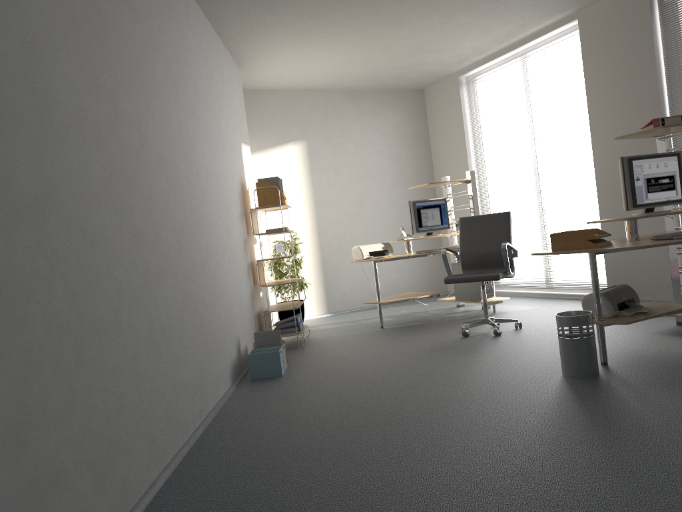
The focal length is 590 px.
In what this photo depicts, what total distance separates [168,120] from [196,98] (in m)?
0.88

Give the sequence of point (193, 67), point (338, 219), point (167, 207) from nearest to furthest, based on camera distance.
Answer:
point (167, 207), point (193, 67), point (338, 219)

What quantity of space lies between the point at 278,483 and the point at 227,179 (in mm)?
3150

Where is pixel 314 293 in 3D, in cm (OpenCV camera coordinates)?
(-35, 48, 775)

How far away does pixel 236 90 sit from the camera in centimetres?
612

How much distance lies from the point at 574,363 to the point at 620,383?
28cm

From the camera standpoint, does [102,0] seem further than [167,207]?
No

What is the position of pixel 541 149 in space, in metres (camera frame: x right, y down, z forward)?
(2.31, -1.22, 6.81)

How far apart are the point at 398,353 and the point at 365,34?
3.22m

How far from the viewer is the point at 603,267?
6240 mm

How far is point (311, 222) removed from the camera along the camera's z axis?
776 cm

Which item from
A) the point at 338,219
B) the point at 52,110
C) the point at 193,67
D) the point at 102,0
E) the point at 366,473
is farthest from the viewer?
the point at 338,219

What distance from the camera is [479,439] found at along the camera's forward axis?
269 cm

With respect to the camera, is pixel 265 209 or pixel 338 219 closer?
pixel 265 209

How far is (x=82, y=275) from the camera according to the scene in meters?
2.16

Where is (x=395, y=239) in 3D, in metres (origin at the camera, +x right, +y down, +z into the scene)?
(0.77, -0.23, 8.31)

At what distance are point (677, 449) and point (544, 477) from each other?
568mm

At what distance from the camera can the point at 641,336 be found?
4358 millimetres

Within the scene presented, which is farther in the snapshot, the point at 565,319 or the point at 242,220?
the point at 242,220

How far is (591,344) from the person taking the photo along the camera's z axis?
137 inches

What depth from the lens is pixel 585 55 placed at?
6034 mm

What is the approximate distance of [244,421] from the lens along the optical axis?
11.3 ft

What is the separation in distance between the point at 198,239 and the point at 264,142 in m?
3.86
